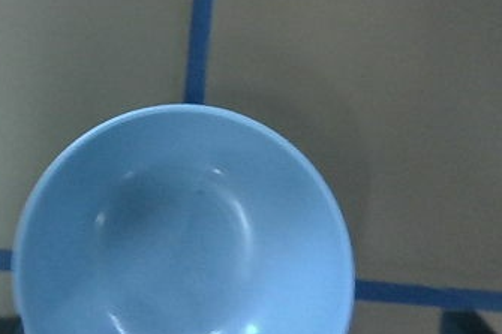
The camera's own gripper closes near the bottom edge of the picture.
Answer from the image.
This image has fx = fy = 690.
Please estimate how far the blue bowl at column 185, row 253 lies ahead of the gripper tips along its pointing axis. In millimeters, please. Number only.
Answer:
159
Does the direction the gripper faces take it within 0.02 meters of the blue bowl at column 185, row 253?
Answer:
No.
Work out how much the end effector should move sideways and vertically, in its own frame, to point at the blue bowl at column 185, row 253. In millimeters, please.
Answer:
left: 8, down: 41
